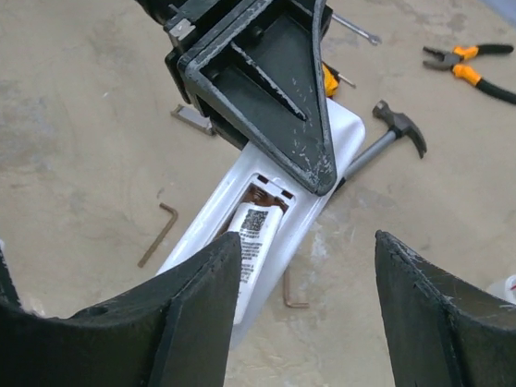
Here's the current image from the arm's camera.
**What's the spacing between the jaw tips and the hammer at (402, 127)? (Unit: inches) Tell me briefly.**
13.1 in in a straight line.

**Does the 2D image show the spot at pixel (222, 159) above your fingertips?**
Yes.

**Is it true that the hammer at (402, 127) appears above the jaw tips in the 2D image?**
Yes.

